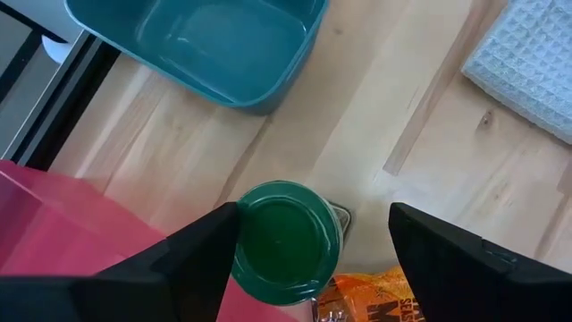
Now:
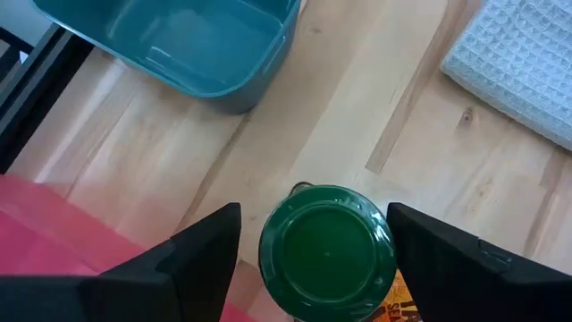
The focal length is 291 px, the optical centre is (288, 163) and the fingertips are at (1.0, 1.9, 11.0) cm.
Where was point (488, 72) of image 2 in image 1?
[511, 78]
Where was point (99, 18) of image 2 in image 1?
[127, 21]
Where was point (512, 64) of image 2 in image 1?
[537, 70]
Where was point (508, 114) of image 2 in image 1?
[529, 118]
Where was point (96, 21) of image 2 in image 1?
[125, 25]
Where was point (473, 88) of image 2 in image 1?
[494, 92]
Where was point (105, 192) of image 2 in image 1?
[138, 187]
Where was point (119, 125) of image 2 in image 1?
[149, 124]
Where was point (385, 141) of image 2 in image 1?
[403, 144]
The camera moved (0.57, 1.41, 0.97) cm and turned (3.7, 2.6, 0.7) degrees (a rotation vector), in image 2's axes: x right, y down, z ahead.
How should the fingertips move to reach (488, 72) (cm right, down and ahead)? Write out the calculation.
In image 1: (511, 78)
Lens distortion: small
Without the rotation = (511, 78) rotated by (-3.7, -2.6, -0.7) degrees = (486, 98)
Parallax in y = 98 - 72 = 26 px
Pixels from centre = 98 - 163 = -65 px
Depth = (focal length * move down - pixels from centre * move ahead) / parallax = (291 * 1.41 - (-65) * 0.97) / 26 = (410.31 - (-63.05)) / 26 = 473.36 / 26 = 18.2 cm
Right of the camera ≈ 12.7 cm
Down from the camera ≈ -5.8 cm
From the fingertips = (right, down, depth) - fingertips = (12.7, -5.8, 18.2) - (1.0, 1.9, 11.0) = (11.7, -7.7, 7.2) cm
Would the fingertips close on that exact spot? no
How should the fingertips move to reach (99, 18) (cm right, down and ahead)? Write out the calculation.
In image 1: (127, 21)
Lens distortion: small
Without the rotation = (127, 21) rotated by (-3.7, -2.6, -0.7) degrees = (113, 42)
Parallax in y = 42 - 18 = 24 px
Pixels from centre = 42 - 163 = -121 px
Depth = (focal length * move down - pixels from centre * move ahead) / parallax = (291 * 1.41 - (-121) * 0.97) / 24 = (410.31 - (-117.37)) / 24 = 527.68 / 24 = 22.0 cm
Right of the camera ≈ -14.5 cm
Down from the camera ≈ -11.2 cm
From the fingertips = (right, down, depth) - fingertips = (-14.5, -11.2, 22.0) - (1.0, 1.9, 11.0) = (-15.5, -13.1, 11.0) cm
Would the fingertips close on that exact spot? no
